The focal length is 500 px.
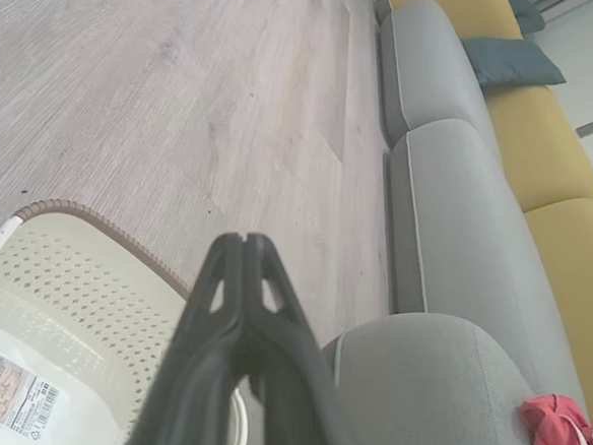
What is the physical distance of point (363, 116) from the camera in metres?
2.009

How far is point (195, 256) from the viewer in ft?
2.656

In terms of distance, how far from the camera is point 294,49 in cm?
159.9

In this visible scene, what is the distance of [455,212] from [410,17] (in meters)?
1.644

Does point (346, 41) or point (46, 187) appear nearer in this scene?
point (46, 187)

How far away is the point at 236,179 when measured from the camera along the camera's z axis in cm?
100.4

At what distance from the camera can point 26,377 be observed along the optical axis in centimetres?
50.0

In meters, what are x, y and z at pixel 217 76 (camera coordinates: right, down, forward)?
(-0.179, -0.329, 1.089)

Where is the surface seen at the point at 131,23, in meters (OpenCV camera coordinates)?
(-0.307, -0.369, 0.876)

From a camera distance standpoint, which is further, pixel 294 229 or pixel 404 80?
pixel 404 80

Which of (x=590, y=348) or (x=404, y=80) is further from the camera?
(x=404, y=80)

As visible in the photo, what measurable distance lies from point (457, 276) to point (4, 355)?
1.175 m

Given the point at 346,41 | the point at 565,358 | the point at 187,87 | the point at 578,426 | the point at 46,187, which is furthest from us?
the point at 346,41

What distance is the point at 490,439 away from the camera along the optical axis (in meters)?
0.663

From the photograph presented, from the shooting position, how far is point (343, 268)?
1.309 meters

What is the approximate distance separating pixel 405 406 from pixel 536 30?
12.308 feet

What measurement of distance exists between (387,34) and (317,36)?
1.080m

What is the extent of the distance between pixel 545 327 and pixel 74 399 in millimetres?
1174

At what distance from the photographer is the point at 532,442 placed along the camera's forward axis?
0.695m

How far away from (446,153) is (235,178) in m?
1.049

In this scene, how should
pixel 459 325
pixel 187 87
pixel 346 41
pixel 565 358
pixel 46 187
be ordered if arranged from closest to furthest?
pixel 46 187 < pixel 459 325 < pixel 187 87 < pixel 565 358 < pixel 346 41

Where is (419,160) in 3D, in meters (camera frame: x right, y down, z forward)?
(0.449, -0.234, 1.861)

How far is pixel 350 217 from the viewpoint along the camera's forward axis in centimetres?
149.5
